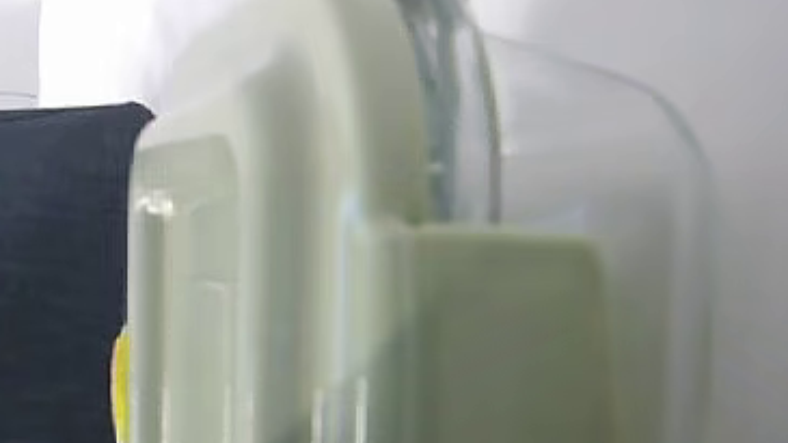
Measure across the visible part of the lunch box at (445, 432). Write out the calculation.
True span ≈ 8.4 cm
Edges: (133, 429), (700, 435)
Span in pixels = √((700 - 133)² + (435 - 429)²) = 567 px
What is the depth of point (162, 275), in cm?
15.0
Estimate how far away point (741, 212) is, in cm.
13.3
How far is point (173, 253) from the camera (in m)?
0.143
